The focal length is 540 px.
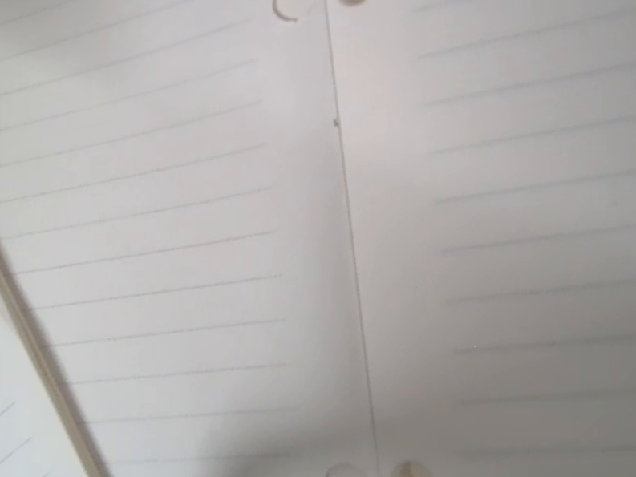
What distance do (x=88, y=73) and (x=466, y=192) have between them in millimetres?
82

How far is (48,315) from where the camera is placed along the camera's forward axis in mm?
114

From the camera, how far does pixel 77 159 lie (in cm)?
11.5

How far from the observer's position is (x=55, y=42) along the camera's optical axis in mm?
118

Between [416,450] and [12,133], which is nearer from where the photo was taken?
[416,450]

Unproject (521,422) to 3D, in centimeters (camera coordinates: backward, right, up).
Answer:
(-9.0, 3.3, -2.9)

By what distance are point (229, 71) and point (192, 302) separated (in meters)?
0.04

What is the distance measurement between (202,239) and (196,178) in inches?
0.46

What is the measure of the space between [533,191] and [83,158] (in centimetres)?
9.0

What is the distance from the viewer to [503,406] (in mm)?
91

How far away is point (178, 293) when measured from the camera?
0.351 ft

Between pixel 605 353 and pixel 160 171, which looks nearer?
pixel 605 353

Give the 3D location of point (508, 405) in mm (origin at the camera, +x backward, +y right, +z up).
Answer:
(-91, 31, -26)

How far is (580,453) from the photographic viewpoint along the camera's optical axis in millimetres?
88

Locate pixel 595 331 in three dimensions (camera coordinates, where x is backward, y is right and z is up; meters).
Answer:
(-0.089, 0.044, -0.014)

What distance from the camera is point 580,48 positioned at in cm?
9.3

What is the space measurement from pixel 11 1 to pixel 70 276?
0.06 m

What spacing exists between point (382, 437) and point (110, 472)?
0.190 ft

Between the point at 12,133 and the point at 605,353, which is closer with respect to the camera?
the point at 605,353

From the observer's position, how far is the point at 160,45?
11.2 centimetres

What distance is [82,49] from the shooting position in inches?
4.60
